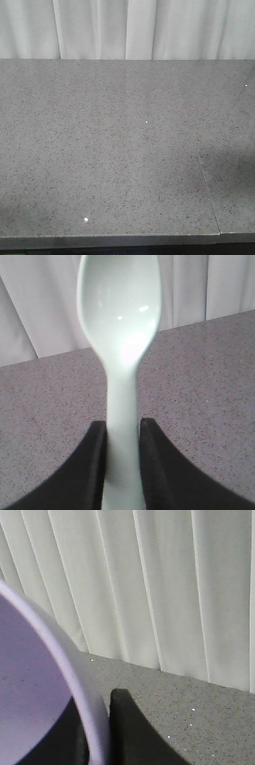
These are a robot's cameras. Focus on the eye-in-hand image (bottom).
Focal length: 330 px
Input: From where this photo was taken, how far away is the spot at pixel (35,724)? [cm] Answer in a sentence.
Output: Along the camera's viewing axis, the spot at pixel (35,724) is 16.4 cm out.
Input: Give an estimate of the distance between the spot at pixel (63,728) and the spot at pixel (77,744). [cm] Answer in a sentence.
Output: Taking depth into account, the spot at pixel (63,728) and the spot at pixel (77,744) are 0.9 cm apart.
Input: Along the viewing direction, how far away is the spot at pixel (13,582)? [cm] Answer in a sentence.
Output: The camera sees the spot at pixel (13,582) at a depth of 109.1 cm.
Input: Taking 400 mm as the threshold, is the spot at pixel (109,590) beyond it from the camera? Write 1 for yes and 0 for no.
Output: 1
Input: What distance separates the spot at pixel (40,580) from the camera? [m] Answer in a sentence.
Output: The spot at pixel (40,580) appears at a camera distance of 1.036 m.
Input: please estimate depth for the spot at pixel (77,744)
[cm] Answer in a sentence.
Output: The z-distance from the camera to the spot at pixel (77,744) is 8.0 cm.
